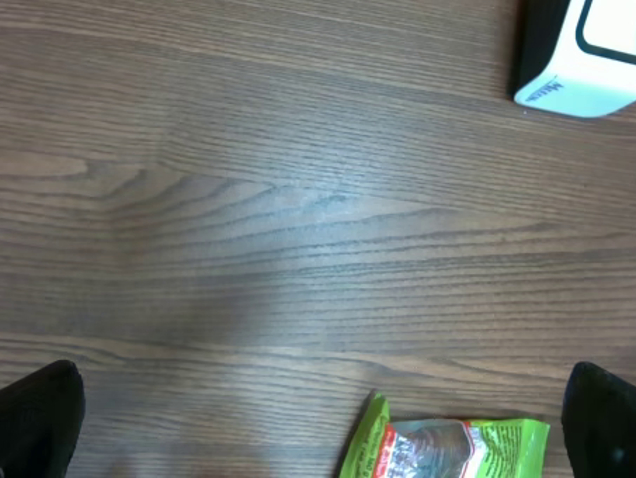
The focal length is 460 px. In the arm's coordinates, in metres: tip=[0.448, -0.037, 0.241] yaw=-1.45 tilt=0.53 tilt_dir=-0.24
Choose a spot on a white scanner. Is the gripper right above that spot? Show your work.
White scanner: at (603, 14)
Spot straight below the gripper: (248, 282)
Gap right in the image ≈ 0.237 m
Gap up in the image ≈ 0.191 m
Image right, in the arm's axes = (cos(yaw), sin(yaw)) = (cos(-1.45), sin(-1.45)) = (0.121, -0.993)
Image up, in the arm's axes = (-sin(yaw), cos(yaw)) = (0.993, 0.121)
Move = gap right × image right + gap up × image up = 0.237 × (0.121, -0.993) + 0.191 × (0.993, 0.121) = (0.218, -0.212) m
New position = tip + move = (0.448, -0.037) + (0.218, -0.212) = (0.666, -0.249) m
Distance to move = √(0.218² + (-0.212)²) = 0.304 m
Lined up (within 0.02 m)? 0.304 ≥ 0.02, so no
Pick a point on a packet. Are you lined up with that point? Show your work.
Packet: at (424, 449)
Spot straight below the gripper: (248, 282)
Gap right in the image ≈ 0.141 m
Gap up in the image ≈ -0.134 m
Image right, in the arm's axes = (cos(yaw), sin(yaw)) = (cos(-1.45), sin(-1.45)) = (0.121, -0.993)
Image up, in the arm's axes = (-sin(yaw), cos(yaw)) = (0.993, 0.121)
Move = gap right × image right + gap up × image up = 0.141 × (0.121, -0.993) + (-0.134) × (0.993, 0.121) = (-0.116, -0.156) m
New position = tip + move = (0.448, -0.037) + (-0.116, -0.156) = (0.332, -0.193) m
Distance to move = √((-0.116)² + (-0.156)²) = 0.194 m
Lined up (within 0.02 m)? 0.194 ≥ 0.02, so no
